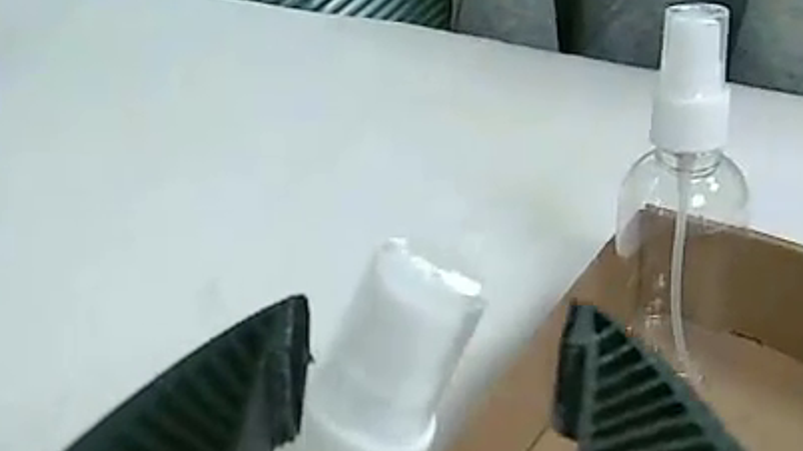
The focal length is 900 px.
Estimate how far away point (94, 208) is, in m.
0.465
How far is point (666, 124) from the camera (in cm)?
26.2
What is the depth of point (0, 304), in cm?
41.7
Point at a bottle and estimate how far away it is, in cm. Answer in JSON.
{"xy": [686, 192], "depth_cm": 27.0}
